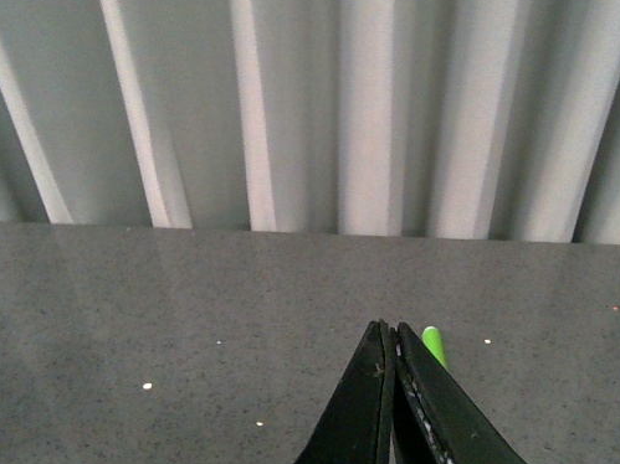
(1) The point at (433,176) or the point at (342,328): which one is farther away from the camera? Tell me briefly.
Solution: My answer is the point at (433,176).
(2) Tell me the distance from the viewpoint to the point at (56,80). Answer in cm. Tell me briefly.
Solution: Depth: 53.6 cm.
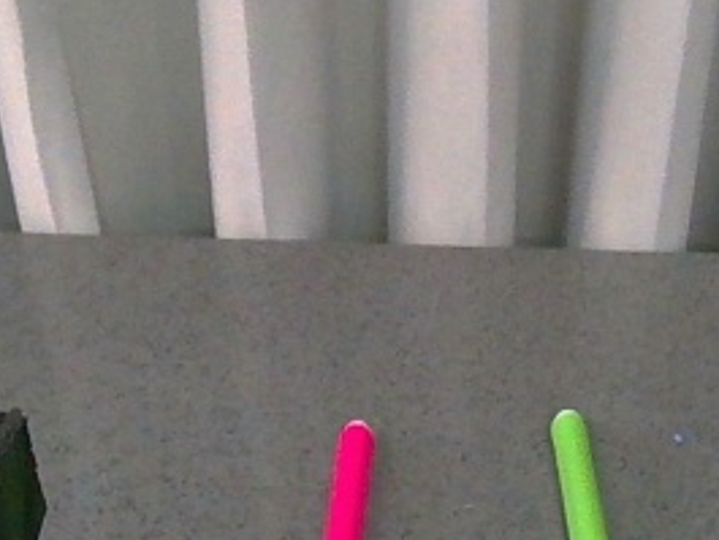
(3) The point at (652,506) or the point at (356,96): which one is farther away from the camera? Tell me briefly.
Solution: My answer is the point at (356,96).
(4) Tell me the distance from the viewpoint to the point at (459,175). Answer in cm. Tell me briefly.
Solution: Depth: 64.7 cm.
